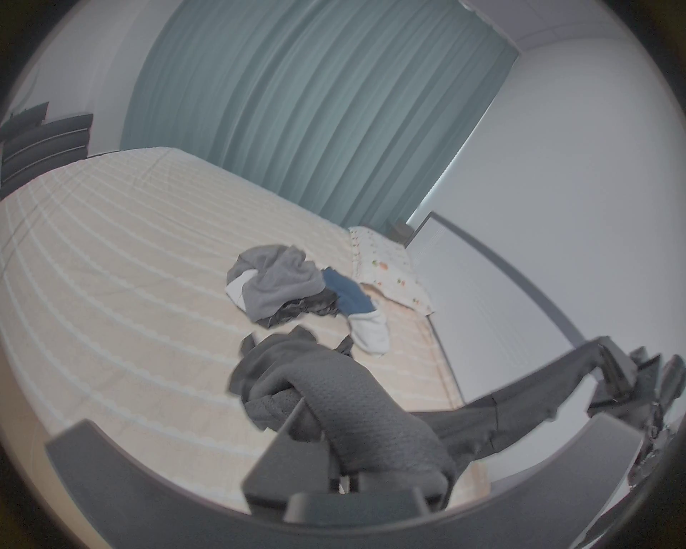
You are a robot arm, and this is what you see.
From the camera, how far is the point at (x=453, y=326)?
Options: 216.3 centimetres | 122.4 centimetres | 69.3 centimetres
69.3 centimetres

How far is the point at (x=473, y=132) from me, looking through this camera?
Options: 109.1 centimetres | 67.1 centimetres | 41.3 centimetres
109.1 centimetres

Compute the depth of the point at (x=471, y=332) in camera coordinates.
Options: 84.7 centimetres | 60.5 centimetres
60.5 centimetres

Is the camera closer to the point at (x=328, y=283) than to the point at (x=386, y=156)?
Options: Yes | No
Yes

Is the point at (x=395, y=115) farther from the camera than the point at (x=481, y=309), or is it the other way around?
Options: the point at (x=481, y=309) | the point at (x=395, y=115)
the point at (x=395, y=115)

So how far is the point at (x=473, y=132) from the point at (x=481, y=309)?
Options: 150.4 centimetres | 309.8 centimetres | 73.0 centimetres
150.4 centimetres

